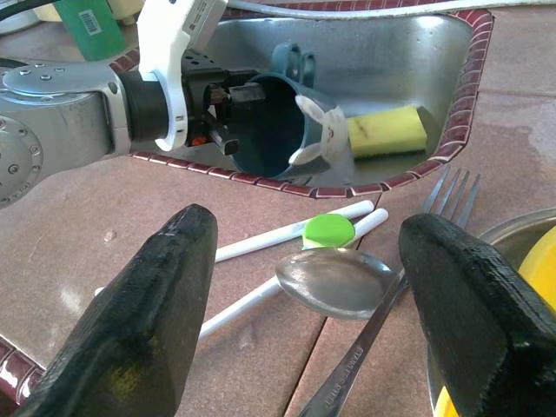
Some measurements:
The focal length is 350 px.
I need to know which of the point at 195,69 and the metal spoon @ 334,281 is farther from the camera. In this photo, of the point at 195,69 and the metal spoon @ 334,281, the more distant one is the point at 195,69.
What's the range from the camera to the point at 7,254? The point at 7,254 lies at roughly 22.7 cm from the camera.
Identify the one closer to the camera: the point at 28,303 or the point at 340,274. Measured from the camera, the closer of the point at 28,303 and the point at 340,274 is the point at 340,274.
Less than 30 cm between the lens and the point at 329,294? yes
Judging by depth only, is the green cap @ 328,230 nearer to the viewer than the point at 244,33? yes
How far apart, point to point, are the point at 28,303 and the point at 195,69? Taking depth into account, the point at 28,303 and the point at 195,69 are 17.0 cm apart.
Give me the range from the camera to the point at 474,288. The camera sees the point at 474,288 at a depth of 6.6 cm.
